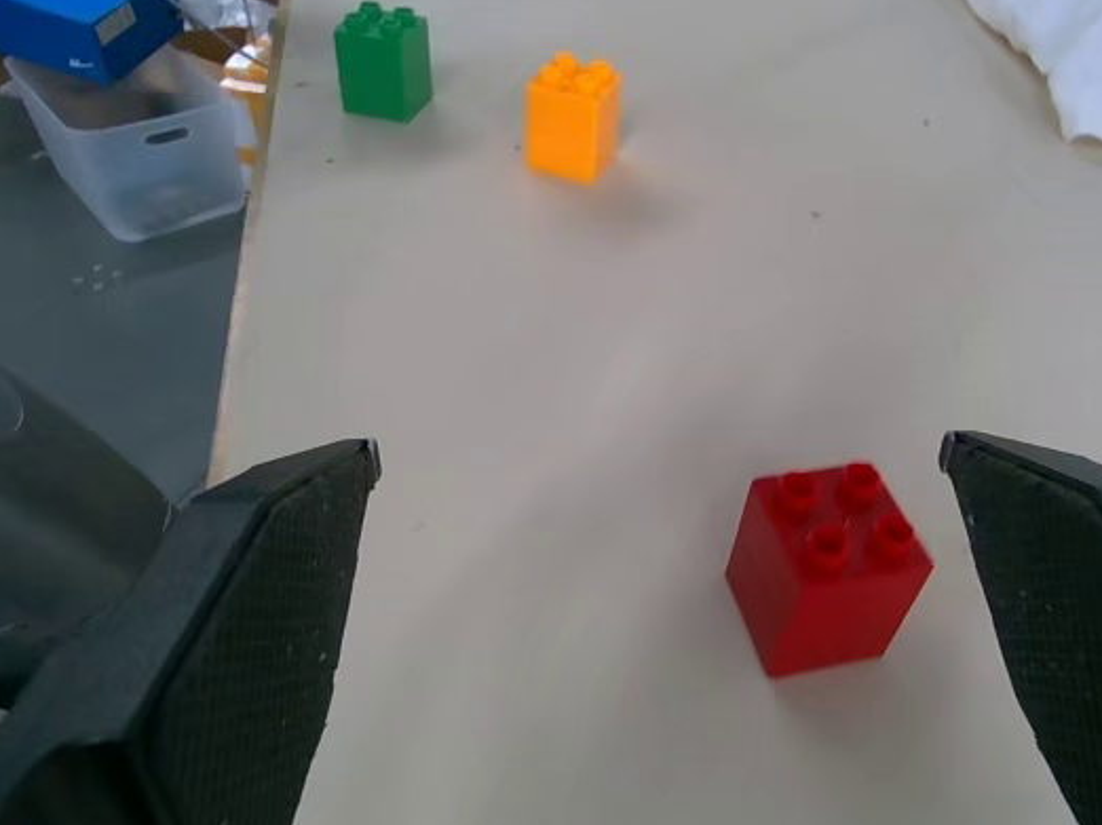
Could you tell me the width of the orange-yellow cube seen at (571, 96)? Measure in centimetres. Width-wise, the orange-yellow cube seen at (571, 96) comes in at 3.7 cm.
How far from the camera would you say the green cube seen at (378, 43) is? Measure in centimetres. The distance from the camera to the green cube seen at (378, 43) is 34.8 cm.
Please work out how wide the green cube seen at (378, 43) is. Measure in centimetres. A grasp on the green cube seen at (378, 43) requires a jaw opening of about 3.8 cm.
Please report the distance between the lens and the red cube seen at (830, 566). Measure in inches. The red cube seen at (830, 566) is at a depth of 6.5 in.
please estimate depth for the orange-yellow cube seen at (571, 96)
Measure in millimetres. Relative to the camera, the orange-yellow cube seen at (571, 96) sits at a depth of 320 mm.
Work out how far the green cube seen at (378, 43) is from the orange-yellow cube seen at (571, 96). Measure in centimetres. The green cube seen at (378, 43) and the orange-yellow cube seen at (571, 96) are 9.2 cm apart.
